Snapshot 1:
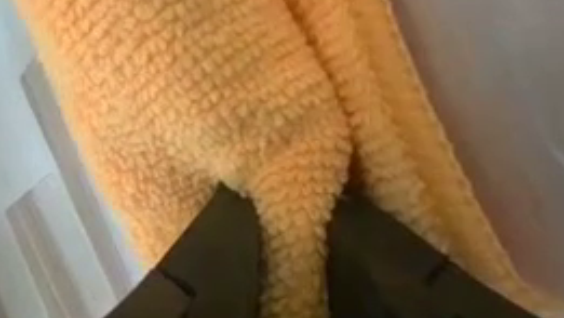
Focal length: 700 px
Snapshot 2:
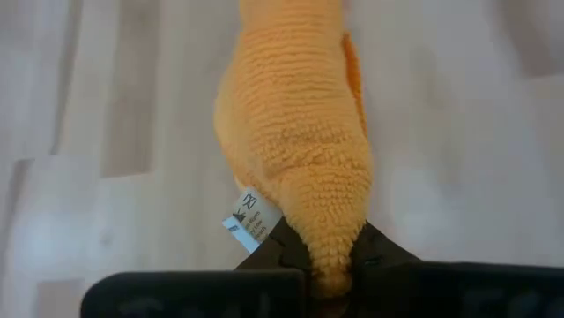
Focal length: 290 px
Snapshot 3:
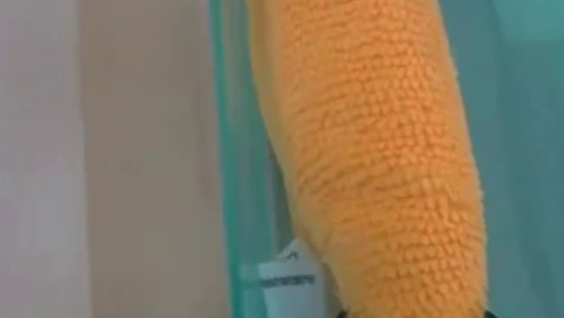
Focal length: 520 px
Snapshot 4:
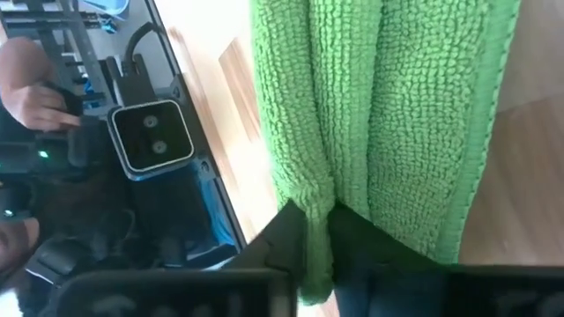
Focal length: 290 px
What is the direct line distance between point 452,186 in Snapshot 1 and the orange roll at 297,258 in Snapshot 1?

2.6 cm

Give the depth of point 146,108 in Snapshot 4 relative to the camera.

18.5 cm

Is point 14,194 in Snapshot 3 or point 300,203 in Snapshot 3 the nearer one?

point 300,203 in Snapshot 3

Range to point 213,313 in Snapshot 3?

13.8 cm

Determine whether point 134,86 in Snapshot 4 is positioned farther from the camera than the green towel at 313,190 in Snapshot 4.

yes

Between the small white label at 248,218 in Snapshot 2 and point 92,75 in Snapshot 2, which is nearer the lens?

the small white label at 248,218 in Snapshot 2

